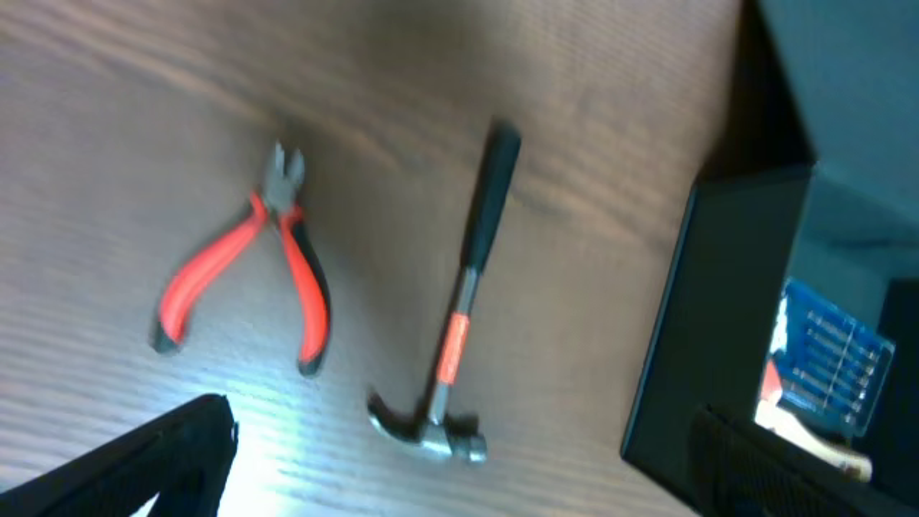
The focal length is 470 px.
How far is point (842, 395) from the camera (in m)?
0.340
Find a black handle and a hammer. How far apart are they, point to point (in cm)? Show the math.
Black handle: at (503, 145), depth ~ 25.6 cm
Hammer: at (438, 437), depth ~ 24.1 cm
Gap in the image plane ~ 15.8 cm
Depth gap = 25.6 - 24.1 = 1.5 cm
Distance = sqrt(gap in the image plane**2 + depth gap**2) = sqrt(15.8**2 + 1.5**2) = 15.9 cm
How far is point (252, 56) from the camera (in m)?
0.226
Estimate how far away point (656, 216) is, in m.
0.298
